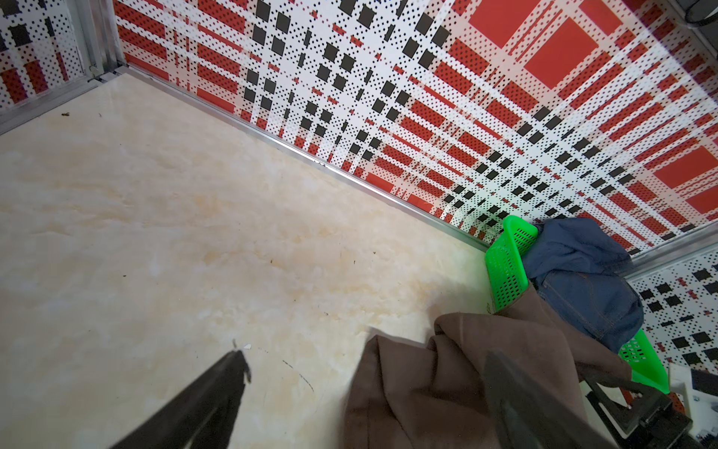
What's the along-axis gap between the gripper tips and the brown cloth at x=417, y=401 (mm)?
128mm from the fingertips.

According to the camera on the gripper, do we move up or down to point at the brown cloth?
Head down to aim at the brown cloth.

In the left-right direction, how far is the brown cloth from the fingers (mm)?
It's 69mm to the right.

